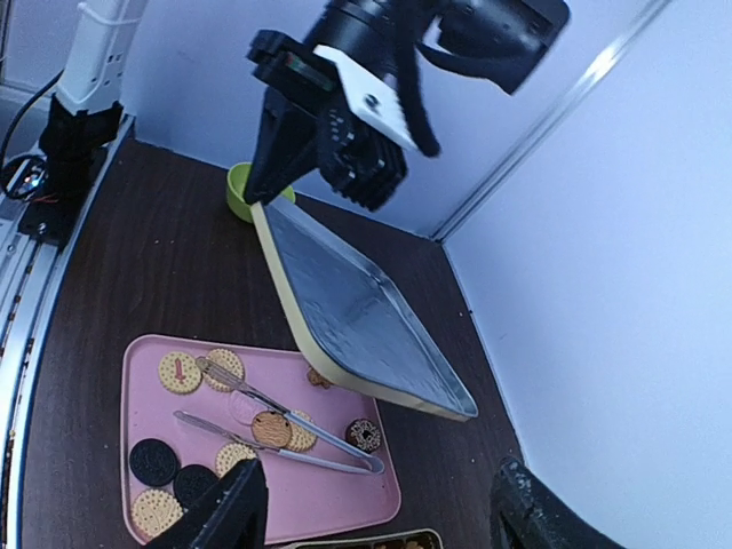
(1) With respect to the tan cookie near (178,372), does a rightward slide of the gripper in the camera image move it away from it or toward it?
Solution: Away from it
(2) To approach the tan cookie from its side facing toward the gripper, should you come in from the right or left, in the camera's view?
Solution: Right
